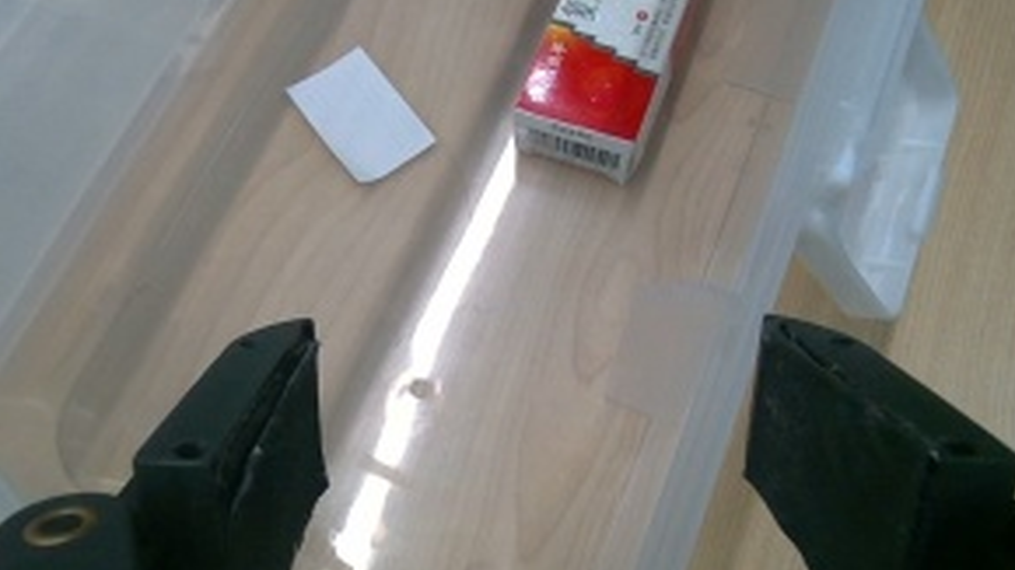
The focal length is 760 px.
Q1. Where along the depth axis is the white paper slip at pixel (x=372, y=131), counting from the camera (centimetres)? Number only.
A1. 26.8

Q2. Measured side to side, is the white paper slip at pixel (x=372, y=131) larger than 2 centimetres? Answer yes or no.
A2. yes

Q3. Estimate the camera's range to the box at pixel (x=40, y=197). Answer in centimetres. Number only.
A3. 27.4

